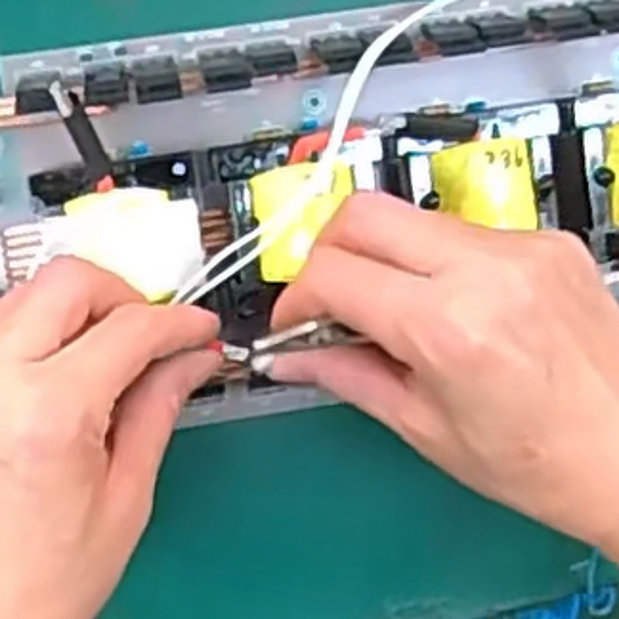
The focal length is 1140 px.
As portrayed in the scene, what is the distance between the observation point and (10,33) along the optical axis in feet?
1.318

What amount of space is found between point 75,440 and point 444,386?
10.1cm

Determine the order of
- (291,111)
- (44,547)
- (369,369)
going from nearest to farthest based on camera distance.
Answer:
(44,547) → (369,369) → (291,111)

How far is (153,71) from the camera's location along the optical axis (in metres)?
0.399

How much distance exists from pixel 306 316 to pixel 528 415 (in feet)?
0.232

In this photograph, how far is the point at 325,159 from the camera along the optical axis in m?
0.359

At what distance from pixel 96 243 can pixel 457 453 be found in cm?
13.0

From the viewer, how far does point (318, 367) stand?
1.185 feet

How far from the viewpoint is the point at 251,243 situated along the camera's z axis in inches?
14.39

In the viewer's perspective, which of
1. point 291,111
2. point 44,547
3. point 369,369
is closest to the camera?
point 44,547

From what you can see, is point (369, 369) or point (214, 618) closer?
point (369, 369)

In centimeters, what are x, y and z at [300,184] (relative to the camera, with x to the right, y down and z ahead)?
(-0.3, -4.0, 36.1)

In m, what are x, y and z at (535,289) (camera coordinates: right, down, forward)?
(0.061, -0.005, 0.312)

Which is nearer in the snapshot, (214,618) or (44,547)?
(44,547)

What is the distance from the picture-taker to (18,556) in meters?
0.300

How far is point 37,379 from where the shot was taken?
0.983 feet

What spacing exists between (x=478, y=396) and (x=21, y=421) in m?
0.122

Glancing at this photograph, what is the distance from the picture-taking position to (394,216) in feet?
1.072

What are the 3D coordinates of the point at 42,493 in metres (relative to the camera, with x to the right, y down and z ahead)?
(-0.070, 0.049, 0.300)

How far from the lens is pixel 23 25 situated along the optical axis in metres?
0.402

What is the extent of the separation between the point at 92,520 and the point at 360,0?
8.44 inches

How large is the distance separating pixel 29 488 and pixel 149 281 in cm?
8.8
